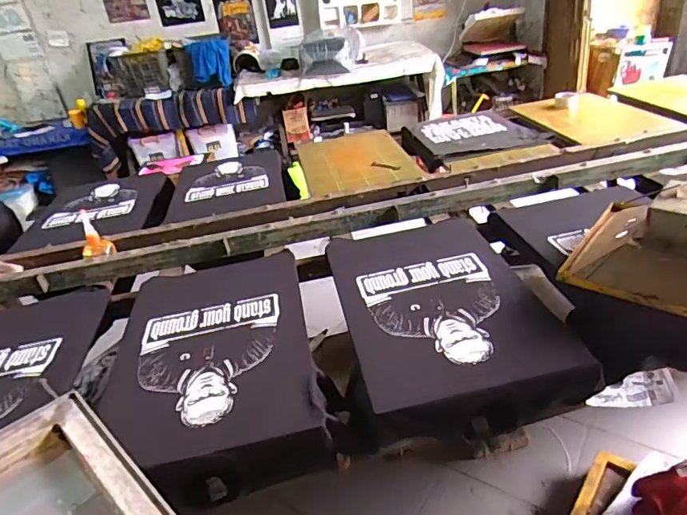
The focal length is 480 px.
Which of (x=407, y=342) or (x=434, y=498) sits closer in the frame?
(x=407, y=342)

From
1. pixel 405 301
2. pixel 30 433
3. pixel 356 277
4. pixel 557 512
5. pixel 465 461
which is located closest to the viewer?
pixel 30 433

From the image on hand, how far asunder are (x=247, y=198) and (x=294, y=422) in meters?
1.065

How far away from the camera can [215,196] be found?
1742 millimetres

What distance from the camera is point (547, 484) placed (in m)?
1.558

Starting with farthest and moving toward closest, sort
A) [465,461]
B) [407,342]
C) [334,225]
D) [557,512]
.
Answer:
[465,461] → [557,512] → [334,225] → [407,342]

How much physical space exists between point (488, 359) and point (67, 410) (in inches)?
25.92

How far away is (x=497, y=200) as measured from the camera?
1.377m

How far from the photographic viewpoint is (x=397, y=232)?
1.404 metres

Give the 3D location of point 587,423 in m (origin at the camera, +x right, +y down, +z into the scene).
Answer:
(0.861, 0.587, 1.686)

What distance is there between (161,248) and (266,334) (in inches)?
20.05

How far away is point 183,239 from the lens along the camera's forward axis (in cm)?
137.4

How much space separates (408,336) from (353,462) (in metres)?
0.803

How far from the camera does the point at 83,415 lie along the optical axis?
1.951ft

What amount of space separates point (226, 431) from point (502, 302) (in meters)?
0.587

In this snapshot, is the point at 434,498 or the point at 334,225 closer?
the point at 334,225

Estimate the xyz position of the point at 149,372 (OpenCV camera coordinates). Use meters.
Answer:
(-0.381, 0.226, 0.960)

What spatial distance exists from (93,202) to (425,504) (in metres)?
1.598

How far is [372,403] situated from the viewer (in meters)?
0.835

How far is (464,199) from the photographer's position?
1.373m

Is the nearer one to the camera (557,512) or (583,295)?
(583,295)

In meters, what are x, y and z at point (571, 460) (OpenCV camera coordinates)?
(0.801, 0.715, 1.684)

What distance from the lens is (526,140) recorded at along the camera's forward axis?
1.690m
